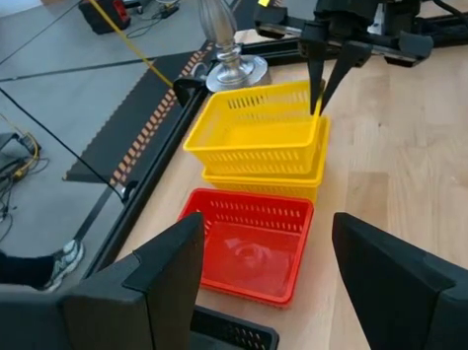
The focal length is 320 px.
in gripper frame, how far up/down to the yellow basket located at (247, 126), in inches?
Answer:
1.5 inches down.
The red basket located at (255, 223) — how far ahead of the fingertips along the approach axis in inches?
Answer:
10.1 inches.
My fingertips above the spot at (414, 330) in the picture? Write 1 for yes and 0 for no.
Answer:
1.
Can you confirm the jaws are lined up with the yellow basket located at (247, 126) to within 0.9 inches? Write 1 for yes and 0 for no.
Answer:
0
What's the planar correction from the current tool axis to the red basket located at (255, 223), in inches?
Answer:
0.3 inches to the right, 5.3 inches down.
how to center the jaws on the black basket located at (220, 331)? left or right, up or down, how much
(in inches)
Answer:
1.1 inches to the left, 7.5 inches down.
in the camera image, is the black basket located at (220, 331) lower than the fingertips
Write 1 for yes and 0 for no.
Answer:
1.
